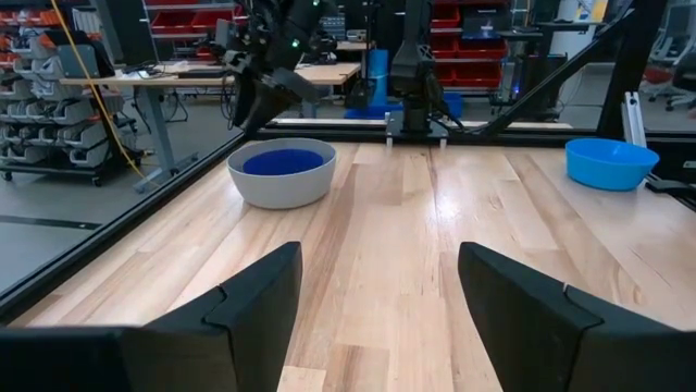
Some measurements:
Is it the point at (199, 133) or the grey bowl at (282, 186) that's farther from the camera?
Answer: The point at (199, 133).
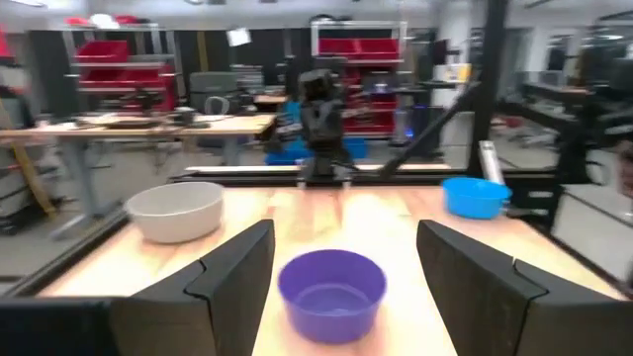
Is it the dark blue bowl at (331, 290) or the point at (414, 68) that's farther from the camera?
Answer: The point at (414, 68).
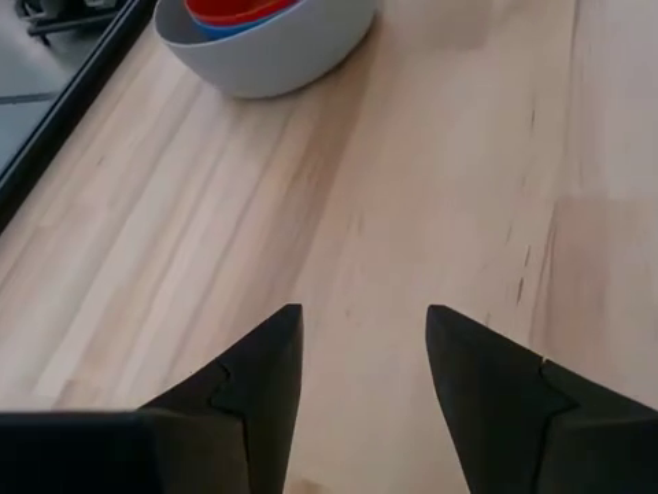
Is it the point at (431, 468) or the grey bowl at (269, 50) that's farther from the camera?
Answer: The grey bowl at (269, 50).
